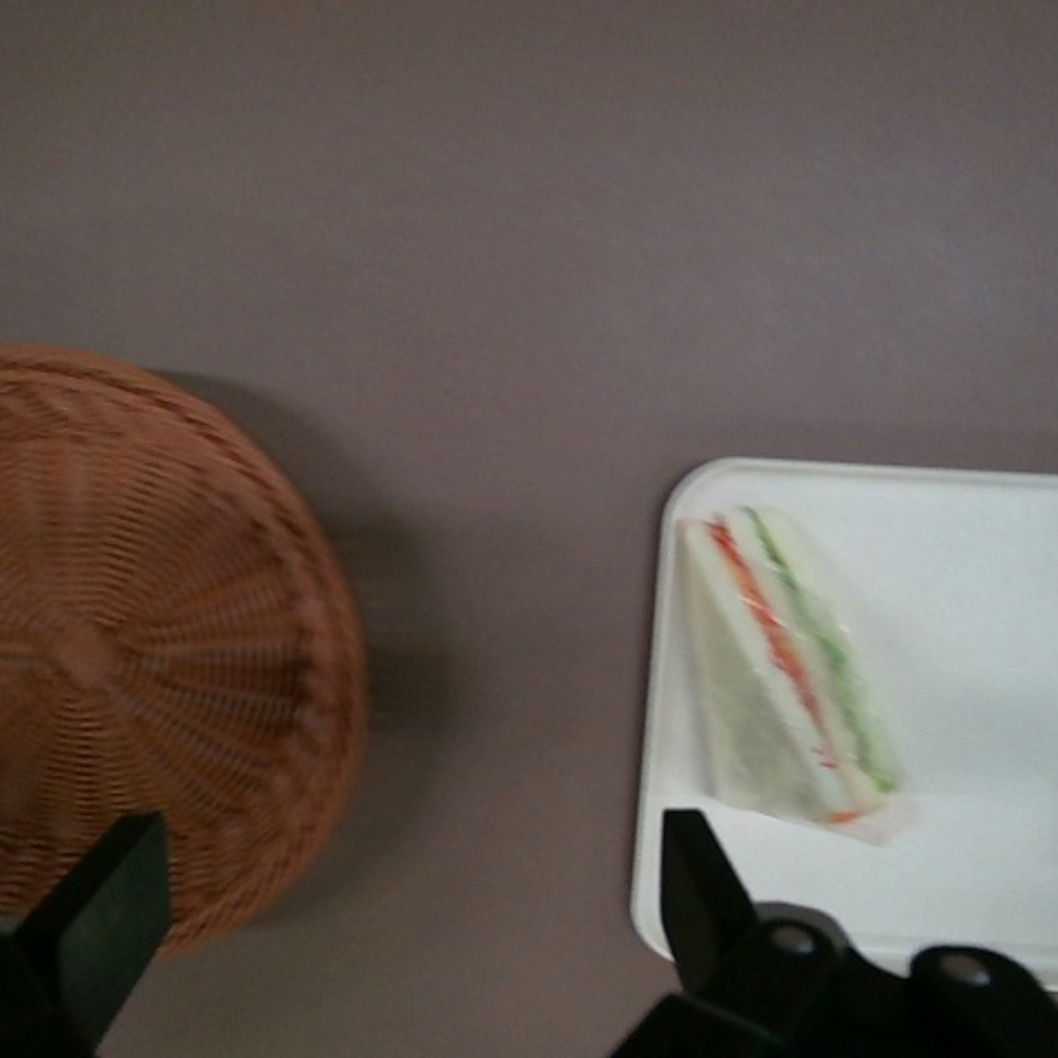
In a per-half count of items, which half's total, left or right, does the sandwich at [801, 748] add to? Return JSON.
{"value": "right"}
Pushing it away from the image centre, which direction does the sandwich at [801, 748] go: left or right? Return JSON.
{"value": "right"}
